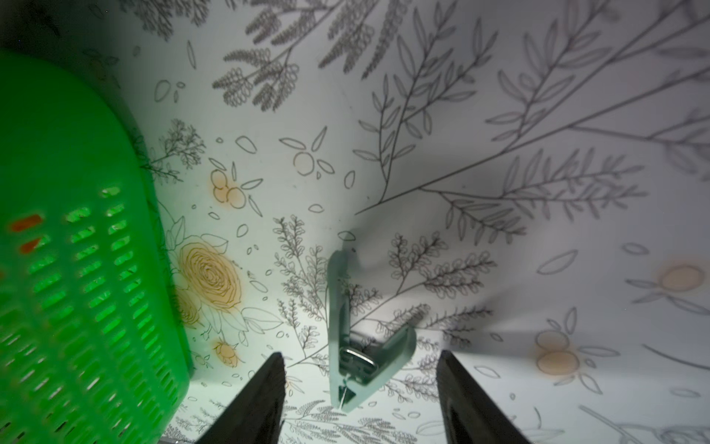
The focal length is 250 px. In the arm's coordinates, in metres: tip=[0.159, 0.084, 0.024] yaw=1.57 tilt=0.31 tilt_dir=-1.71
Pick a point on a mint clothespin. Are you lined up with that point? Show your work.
Mint clothespin: at (361, 372)
Spot straight below the gripper: (372, 329)
Error right in the image ≈ -0.003 m
Error up in the image ≈ -0.020 m
Image right, in the arm's axes = (cos(yaw), sin(yaw)) = (cos(1.57), sin(1.57)) = (0.001, 1.000)
Image up, in the arm's axes = (-sin(yaw), cos(yaw)) = (-1.000, 0.001)
Move = error right × image right + error up × image up = -0.003 × (0.001, 1.000) + (-0.020) × (-1.000, 0.001) = (0.020, -0.003) m
Goal = tip + move = (0.159, 0.084) + (0.020, -0.003) = (0.179, 0.081) m
Distance to move = √(0.020² + (-0.003)²) = 0.02022 m
Lined up (within 0.02 m)? 0.02022 ≥ 0.02, so no
